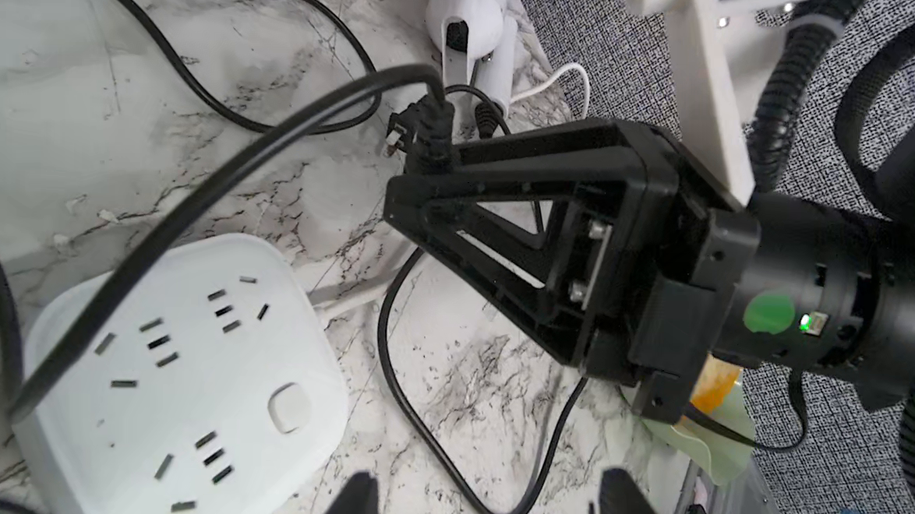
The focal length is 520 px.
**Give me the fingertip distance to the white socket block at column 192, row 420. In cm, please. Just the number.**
13

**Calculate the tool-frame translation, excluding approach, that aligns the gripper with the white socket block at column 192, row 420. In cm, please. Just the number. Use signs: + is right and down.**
[-10, 5]

